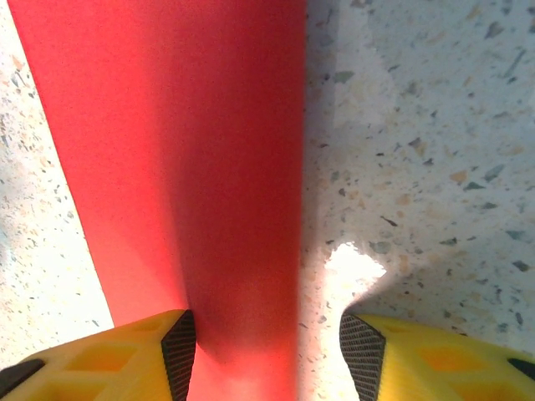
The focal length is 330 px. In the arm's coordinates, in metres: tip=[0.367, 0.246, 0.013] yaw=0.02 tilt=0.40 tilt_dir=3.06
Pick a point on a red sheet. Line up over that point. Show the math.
Red sheet: at (171, 98)
Going straight down, the gripper lands at: (277, 318)
Offset right in the picture ≈ -0.027 m
Offset up in the picture ≈ 0.062 m
Picture right, in the arm's axes = (cos(yaw), sin(yaw)) = (cos(0.02), sin(0.02)) = (1.000, 0.020)
Picture up, in the arm's axes = (-sin(yaw), cos(yaw)) = (-0.020, 1.000)
Move = offset right · picture right + offset up · picture up = -0.027 · (1.000, 0.020) + 0.062 · (-0.020, 1.000) = (-0.028, 0.061) m
New position = tip + move = (0.367, 0.246) + (-0.028, 0.061) = (0.339, 0.307) m
Distance to move = √((-0.028)² + 0.061²) = 0.067 m
Lined up to begin with (within 0.02 m)? 0.067 ≥ 0.02, so no
